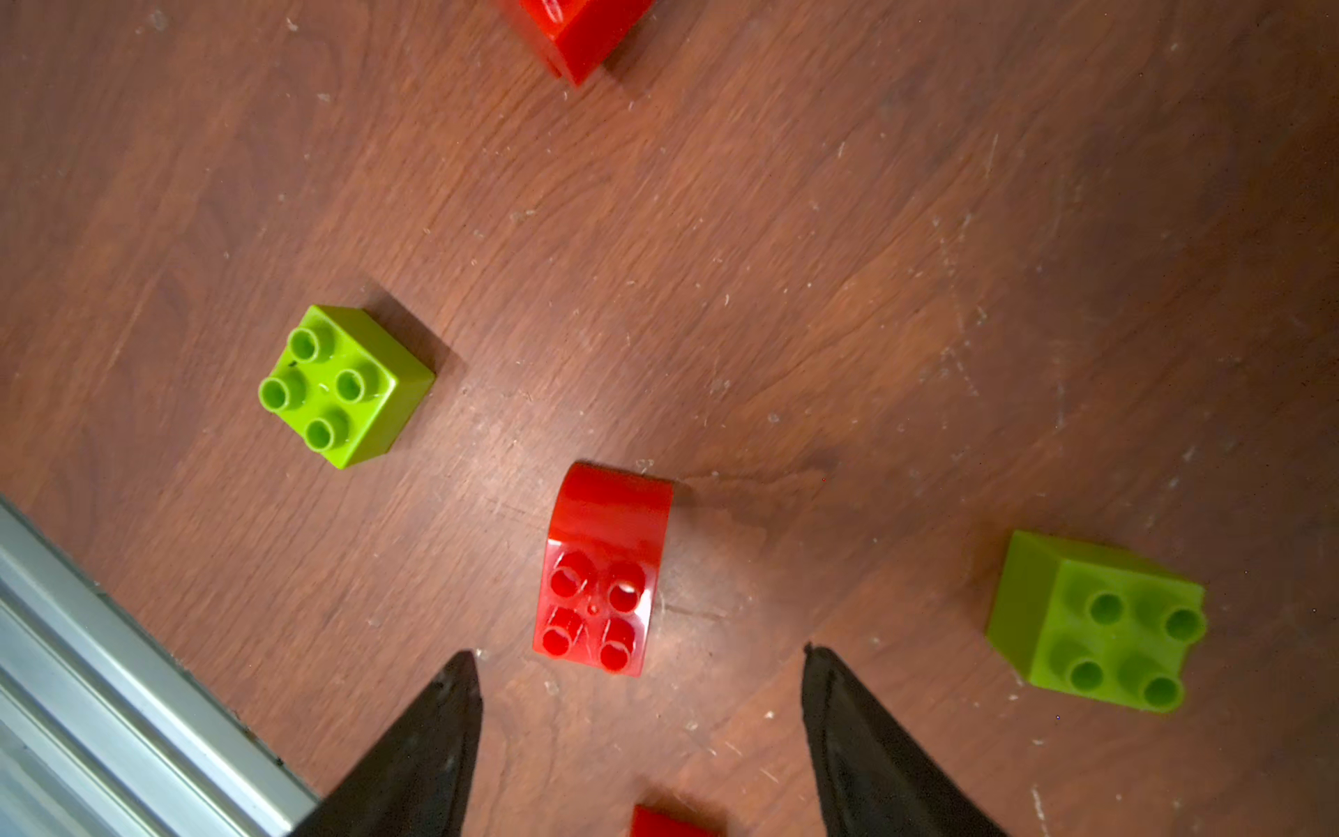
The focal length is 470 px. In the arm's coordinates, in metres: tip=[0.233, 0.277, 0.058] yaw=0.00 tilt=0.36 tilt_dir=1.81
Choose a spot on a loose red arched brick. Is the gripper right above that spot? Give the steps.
Loose red arched brick: pixel (604, 574)
Spot straight below the gripper: (659, 602)
Error right in the image ≈ -0.015 m
Error up in the image ≈ 0.007 m
Image right, in the arm's axes = (cos(yaw), sin(yaw)) = (cos(0.00), sin(0.00)) = (1.000, 0.000)
Image up, in the arm's axes = (-sin(yaw), cos(yaw)) = (0.000, 1.000)
Move = error right * image right + error up * image up = -0.015 * (1.000, 0.000) + 0.007 * (0.000, 1.000) = (-0.015, 0.007) m
Target = tip + move = (0.233, 0.277) + (-0.015, 0.007) = (0.218, 0.284) m
Distance to move = sqrt((-0.015)^2 + 0.007^2) = 0.017 m
Lined up (within 0.02 m)? 0.017 < 0.02, so yes
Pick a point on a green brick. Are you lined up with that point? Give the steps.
Green brick: pixel (346, 385)
Spot straight below the gripper: (659, 602)
Error right in the image ≈ -0.084 m
Error up in the image ≈ 0.053 m
Image right, in the arm's axes = (cos(yaw), sin(yaw)) = (cos(0.00), sin(0.00)) = (1.000, 0.000)
Image up, in the arm's axes = (-sin(yaw), cos(yaw)) = (0.000, 1.000)
Move = error right * image right + error up * image up = -0.084 * (1.000, 0.000) + 0.053 * (0.000, 1.000) = (-0.084, 0.053) m
Target = tip + move = (0.233, 0.277) + (-0.084, 0.053) = (0.149, 0.330) m
Distance to move = sqrt((-0.084)^2 + 0.053^2) = 0.099 m
Lined up (within 0.02 m)? 0.099 >= 0.02, so no
